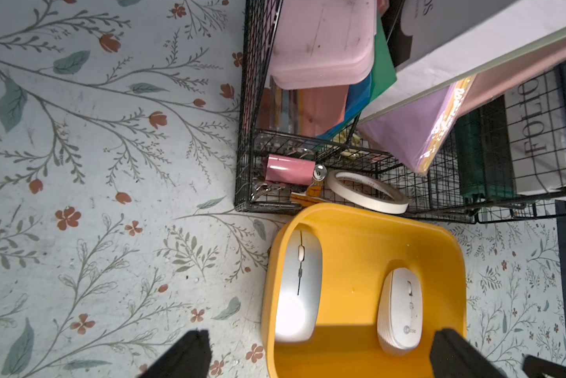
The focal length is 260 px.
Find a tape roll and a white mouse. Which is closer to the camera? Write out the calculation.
Tape roll: at (392, 206), depth ≈ 26.3 cm
White mouse: at (399, 312), depth ≈ 31.6 cm
Compare the depths: 26.3 < 31.6
Answer: tape roll
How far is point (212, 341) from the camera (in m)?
0.251
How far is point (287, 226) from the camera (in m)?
0.232
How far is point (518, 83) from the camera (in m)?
0.186
